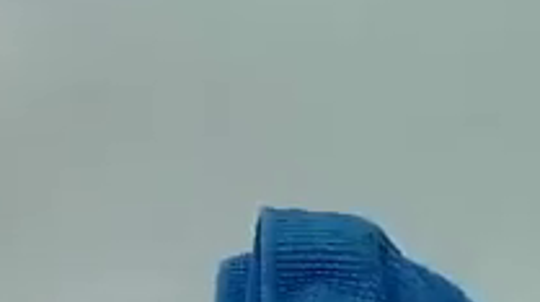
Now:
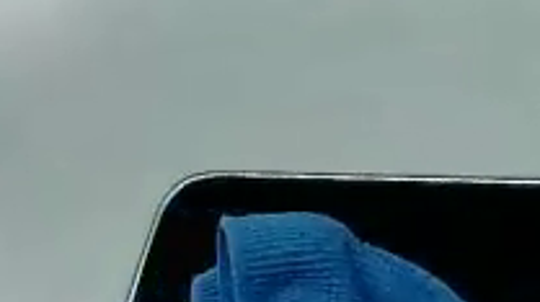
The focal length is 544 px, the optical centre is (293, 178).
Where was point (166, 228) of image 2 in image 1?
out of view
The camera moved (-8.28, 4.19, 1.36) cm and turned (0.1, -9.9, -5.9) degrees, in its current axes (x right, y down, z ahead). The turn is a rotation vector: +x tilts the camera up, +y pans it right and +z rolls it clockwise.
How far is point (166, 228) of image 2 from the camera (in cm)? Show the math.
Same point in image 1: out of view, so can't triangulate
Estimated depth ≈ 18.7 cm
